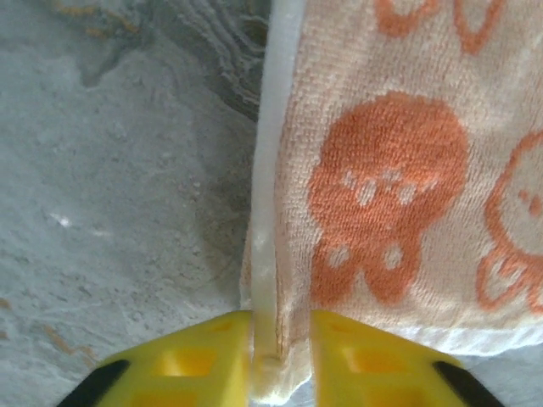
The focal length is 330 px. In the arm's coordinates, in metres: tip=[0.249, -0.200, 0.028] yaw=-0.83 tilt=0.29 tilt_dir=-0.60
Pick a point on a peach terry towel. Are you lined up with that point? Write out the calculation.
Peach terry towel: pixel (396, 216)
Going straight down, the gripper lands at: (278, 325)
Error right in the image ≈ 0.038 m
Error up in the image ≈ 0.026 m
Image right, in the arm's axes = (cos(yaw), sin(yaw)) = (cos(-0.83), sin(-0.83)) = (0.675, -0.738)
Image up, in the arm's axes = (-sin(yaw), cos(yaw)) = (0.738, 0.675)
Move = error right × image right + error up × image up = 0.038 × (0.675, -0.738) + 0.026 × (0.738, 0.675) = (0.045, -0.010) m
Target = tip + move = (0.249, -0.200) + (0.045, -0.010) = (0.294, -0.210) m
Length of the move = √(0.045² + (-0.010)²) = 0.046 m
Lined up (within 0.02 m)? 0.046 ≥ 0.02, so no
